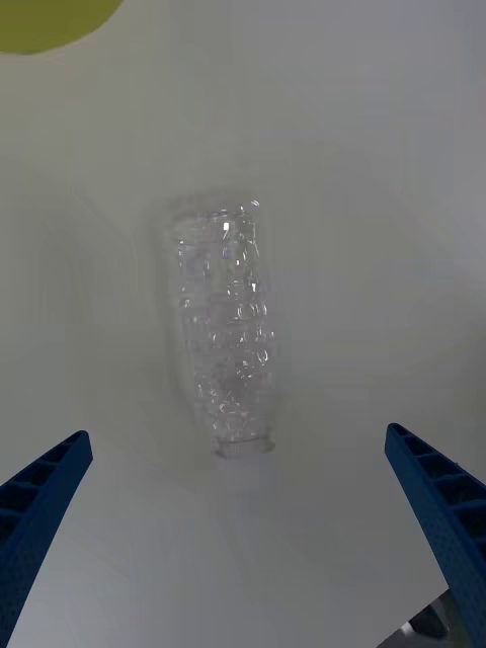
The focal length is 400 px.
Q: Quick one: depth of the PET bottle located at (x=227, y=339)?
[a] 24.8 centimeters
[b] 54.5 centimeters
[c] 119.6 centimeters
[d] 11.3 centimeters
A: [a]
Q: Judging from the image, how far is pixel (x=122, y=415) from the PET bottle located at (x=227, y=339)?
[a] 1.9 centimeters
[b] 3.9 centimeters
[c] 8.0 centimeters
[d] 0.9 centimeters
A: [c]
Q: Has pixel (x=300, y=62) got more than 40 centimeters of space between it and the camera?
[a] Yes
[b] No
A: [b]
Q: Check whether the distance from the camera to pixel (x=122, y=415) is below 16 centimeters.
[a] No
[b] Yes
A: [a]
